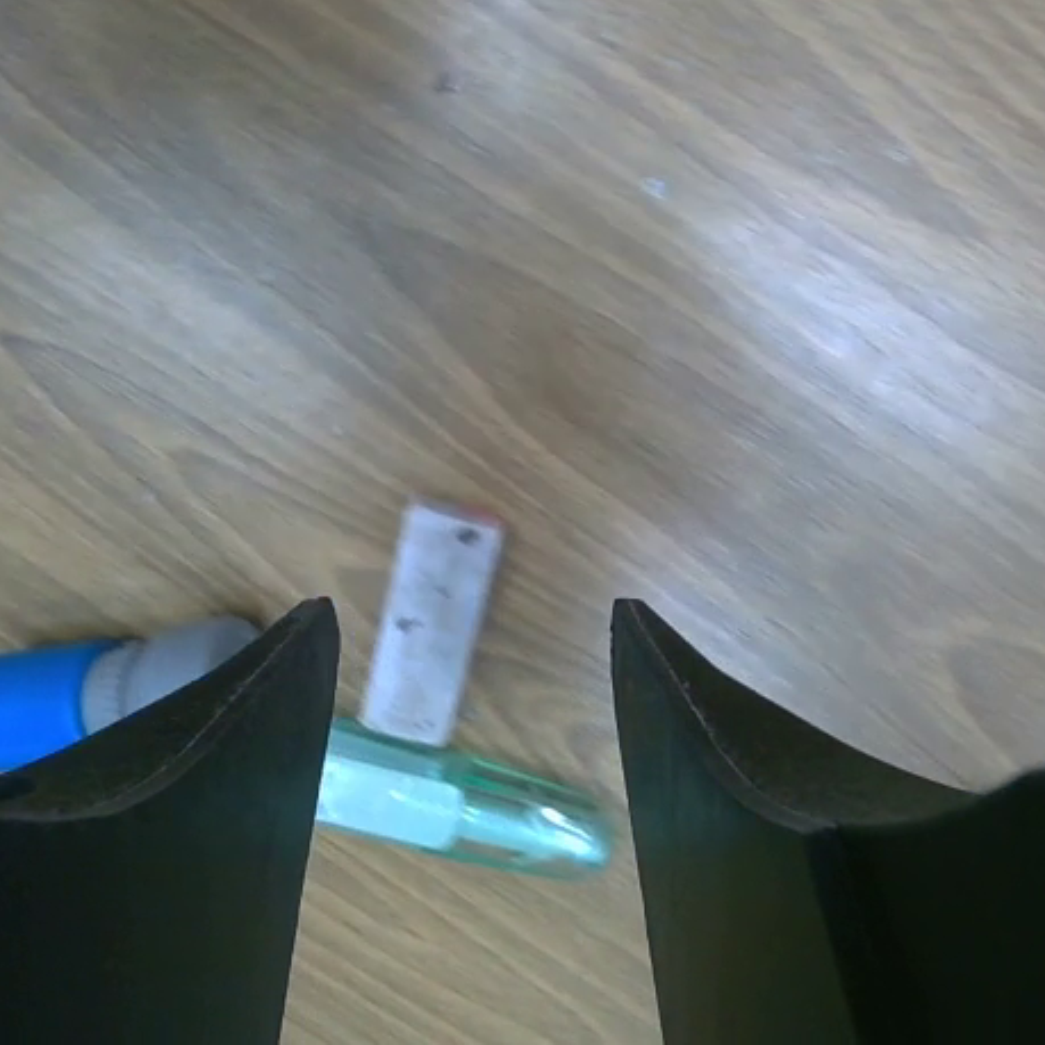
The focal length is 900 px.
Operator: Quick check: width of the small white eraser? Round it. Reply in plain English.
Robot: It's about 0.02 meters across.
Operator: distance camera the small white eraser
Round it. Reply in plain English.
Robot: 0.19 meters or so.
